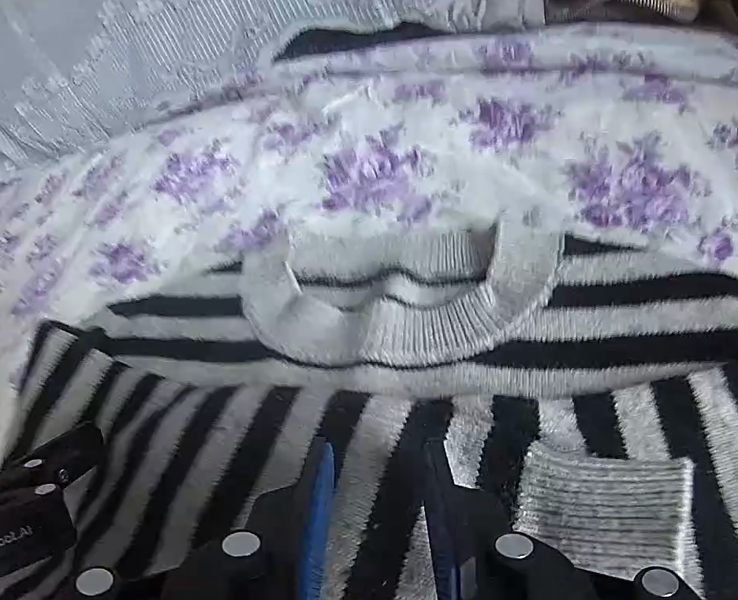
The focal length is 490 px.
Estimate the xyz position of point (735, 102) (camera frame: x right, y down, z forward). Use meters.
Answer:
(0.217, -0.123, 0.212)

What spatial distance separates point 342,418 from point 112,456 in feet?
0.35

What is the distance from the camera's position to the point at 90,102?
0.60 metres

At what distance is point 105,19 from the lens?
1.626 ft

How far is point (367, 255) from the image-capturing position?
246 millimetres

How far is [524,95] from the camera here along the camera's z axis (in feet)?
0.91

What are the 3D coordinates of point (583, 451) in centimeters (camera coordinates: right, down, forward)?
(6.3, 4.4, 12.8)

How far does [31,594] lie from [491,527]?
0.18m

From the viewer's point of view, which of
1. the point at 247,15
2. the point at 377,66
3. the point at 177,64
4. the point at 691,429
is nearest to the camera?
the point at 691,429

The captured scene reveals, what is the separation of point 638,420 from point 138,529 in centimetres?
17.2

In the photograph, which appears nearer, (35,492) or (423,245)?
(35,492)

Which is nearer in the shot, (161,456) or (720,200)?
(161,456)

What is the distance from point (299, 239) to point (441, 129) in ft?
0.38

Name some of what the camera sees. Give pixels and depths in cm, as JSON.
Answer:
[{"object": "black-and-white striped knit sweater", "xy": [652, 363], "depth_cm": 15.0}, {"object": "grey cuff", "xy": [605, 520], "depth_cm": 10.6}]

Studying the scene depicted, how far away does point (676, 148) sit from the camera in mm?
216

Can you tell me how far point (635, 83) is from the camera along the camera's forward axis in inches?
9.82

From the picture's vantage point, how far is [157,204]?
352mm

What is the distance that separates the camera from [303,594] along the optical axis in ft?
0.23
